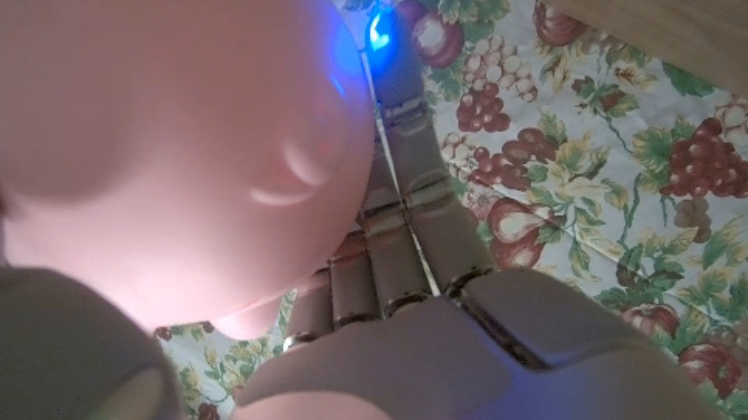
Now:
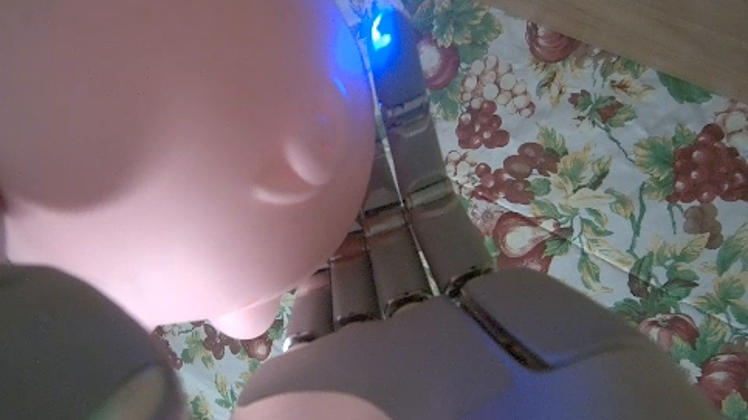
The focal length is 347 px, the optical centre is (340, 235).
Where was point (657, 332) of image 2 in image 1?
[640, 321]
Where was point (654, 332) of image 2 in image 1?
[637, 321]
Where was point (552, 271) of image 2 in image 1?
[543, 259]
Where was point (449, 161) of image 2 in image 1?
[448, 144]
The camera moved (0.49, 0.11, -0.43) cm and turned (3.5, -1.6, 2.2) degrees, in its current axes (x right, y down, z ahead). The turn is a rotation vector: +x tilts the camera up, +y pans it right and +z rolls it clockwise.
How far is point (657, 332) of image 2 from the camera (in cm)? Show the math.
Same point in image 1: (640, 321)
Lens distortion: small, but non-square pixels can throw off triangulation
Estimated depth ≈ 40.2 cm
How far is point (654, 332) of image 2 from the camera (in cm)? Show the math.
Same point in image 1: (637, 321)
Lens distortion: small, but non-square pixels can throw off triangulation
Estimated depth ≈ 40.4 cm
